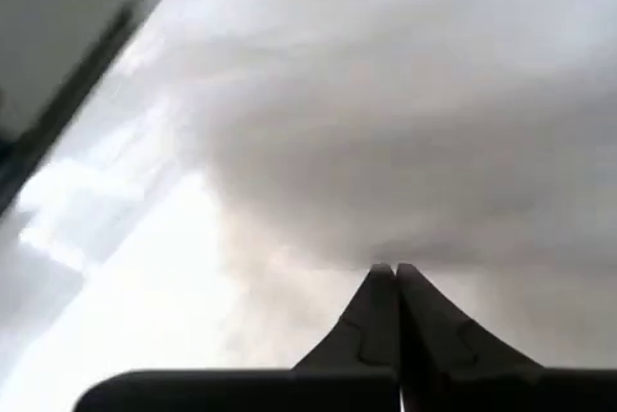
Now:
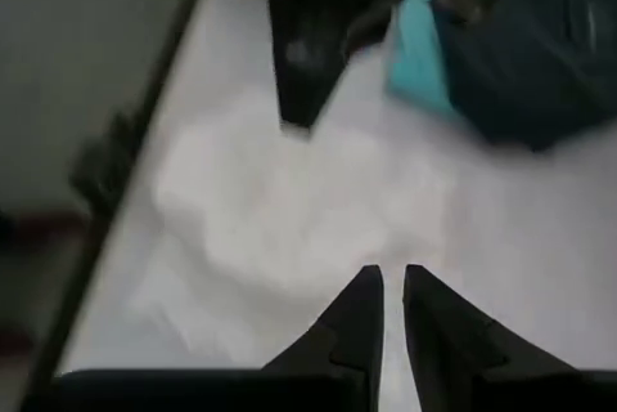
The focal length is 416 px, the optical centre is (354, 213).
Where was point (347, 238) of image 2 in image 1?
out of view
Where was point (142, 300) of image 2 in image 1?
out of view
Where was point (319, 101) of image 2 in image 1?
moved
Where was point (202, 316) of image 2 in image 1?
out of view
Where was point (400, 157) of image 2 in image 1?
hidden
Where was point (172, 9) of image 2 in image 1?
out of view
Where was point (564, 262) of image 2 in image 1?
out of view
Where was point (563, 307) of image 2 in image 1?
out of view
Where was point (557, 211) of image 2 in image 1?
out of view
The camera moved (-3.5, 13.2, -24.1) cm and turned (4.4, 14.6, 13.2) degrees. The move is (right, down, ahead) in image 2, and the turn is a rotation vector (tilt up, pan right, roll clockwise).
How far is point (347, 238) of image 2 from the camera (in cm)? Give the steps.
Match in image 1: out of view, so can't triangulate
Depth ≈ 41.6 cm
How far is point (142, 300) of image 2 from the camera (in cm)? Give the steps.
Match in image 1: out of view, so can't triangulate
Depth ≈ 36.8 cm
